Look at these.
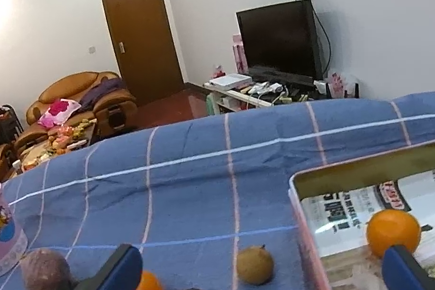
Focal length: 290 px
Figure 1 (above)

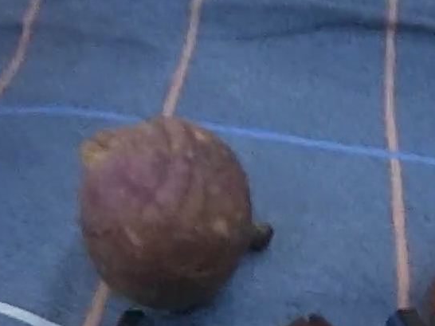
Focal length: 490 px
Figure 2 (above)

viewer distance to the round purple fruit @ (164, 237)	107 millimetres
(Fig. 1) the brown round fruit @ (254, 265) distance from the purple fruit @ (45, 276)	167 millimetres
